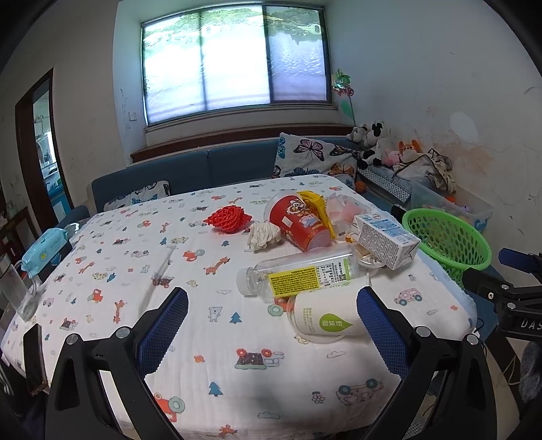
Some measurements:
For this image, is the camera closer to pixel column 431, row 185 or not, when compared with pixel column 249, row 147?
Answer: Yes
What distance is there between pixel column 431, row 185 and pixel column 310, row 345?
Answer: 1.131 m
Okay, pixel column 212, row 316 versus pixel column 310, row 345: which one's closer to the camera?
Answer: Pixel column 310, row 345
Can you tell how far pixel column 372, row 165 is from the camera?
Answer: 1.313 m
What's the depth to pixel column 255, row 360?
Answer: 0.208 m
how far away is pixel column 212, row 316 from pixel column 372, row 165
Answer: 1.447 m
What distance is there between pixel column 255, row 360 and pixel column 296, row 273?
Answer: 0.117 m
